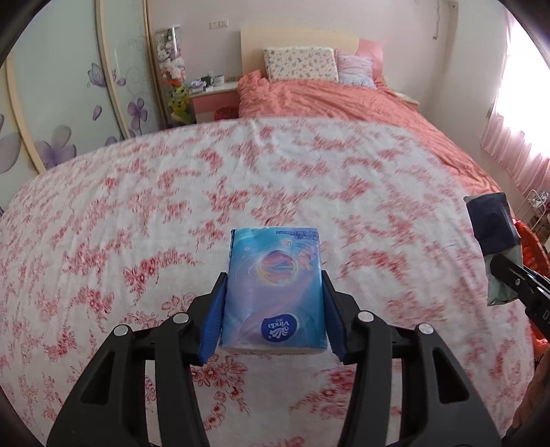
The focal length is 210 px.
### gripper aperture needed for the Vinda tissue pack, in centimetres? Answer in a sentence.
In reality, the Vinda tissue pack is 4.9 cm wide.

